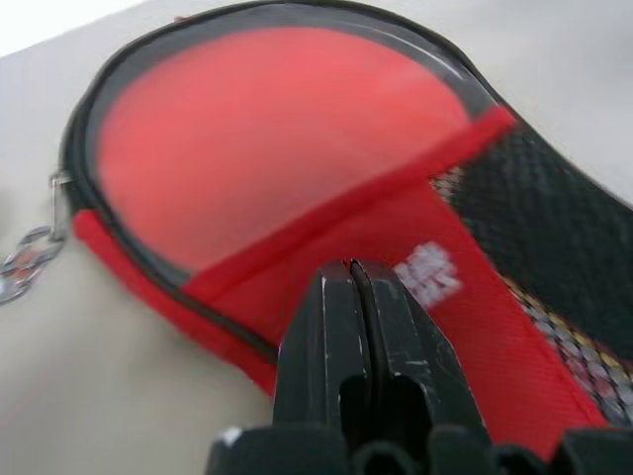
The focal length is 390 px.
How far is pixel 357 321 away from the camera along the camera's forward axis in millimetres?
69

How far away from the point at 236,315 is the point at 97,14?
29.8 cm

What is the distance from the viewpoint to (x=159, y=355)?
120mm

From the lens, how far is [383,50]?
186 millimetres

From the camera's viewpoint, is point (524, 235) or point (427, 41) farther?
point (427, 41)

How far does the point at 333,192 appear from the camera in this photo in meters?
0.132

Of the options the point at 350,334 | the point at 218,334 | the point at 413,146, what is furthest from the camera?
the point at 413,146

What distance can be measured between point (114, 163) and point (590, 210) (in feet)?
0.549

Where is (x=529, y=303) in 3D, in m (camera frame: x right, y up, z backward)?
(0.059, -0.018, -0.108)

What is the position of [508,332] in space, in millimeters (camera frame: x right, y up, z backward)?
(50, -24, -101)

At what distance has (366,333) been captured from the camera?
68 mm

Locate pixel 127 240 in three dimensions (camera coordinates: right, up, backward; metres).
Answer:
(-0.062, -0.001, -0.127)

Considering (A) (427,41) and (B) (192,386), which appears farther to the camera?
(A) (427,41)

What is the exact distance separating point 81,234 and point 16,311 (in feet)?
0.126

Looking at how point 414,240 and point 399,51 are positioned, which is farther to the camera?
point 399,51

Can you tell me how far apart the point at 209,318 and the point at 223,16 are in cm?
17.0

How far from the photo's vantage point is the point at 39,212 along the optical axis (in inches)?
6.39

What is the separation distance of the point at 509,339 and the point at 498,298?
0.011 meters

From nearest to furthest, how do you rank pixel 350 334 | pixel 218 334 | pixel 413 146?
pixel 350 334
pixel 218 334
pixel 413 146

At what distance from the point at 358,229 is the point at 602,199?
8.3 cm

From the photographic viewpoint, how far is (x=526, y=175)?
0.134m

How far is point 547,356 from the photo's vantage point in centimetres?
9.8

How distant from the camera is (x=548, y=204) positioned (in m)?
0.128
